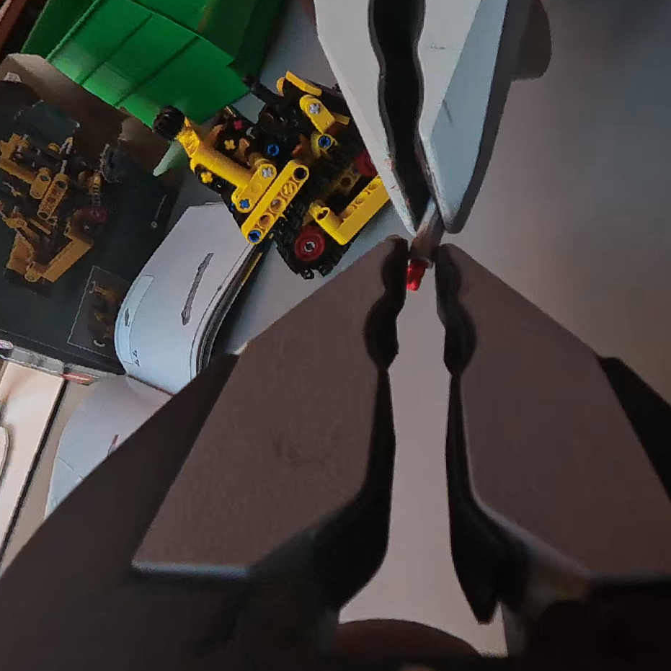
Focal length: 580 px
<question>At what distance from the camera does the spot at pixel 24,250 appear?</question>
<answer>14.0 in</answer>
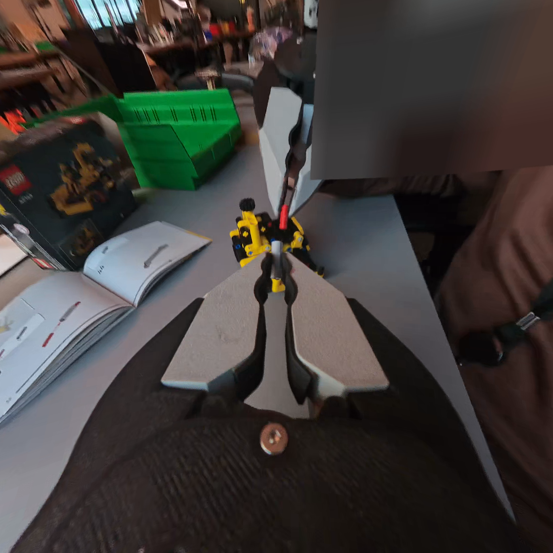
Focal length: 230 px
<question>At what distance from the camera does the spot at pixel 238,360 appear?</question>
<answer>2.8 in</answer>
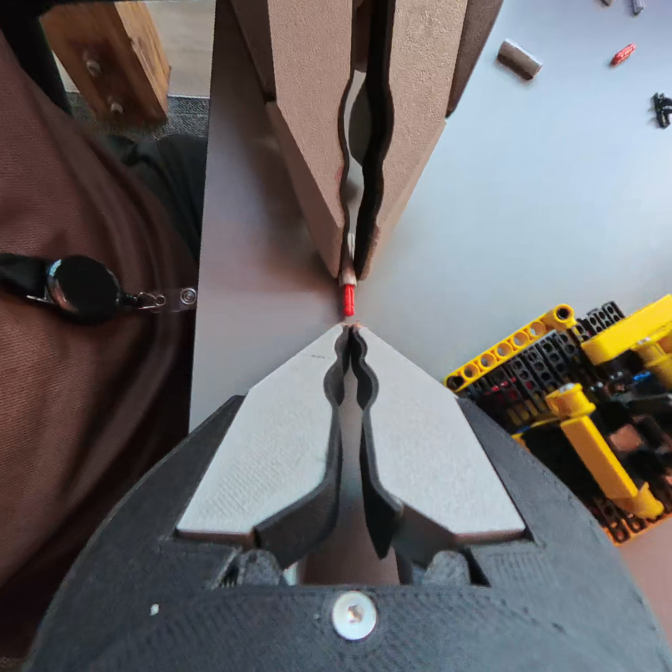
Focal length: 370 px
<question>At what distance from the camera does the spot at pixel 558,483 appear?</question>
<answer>2.7 in</answer>
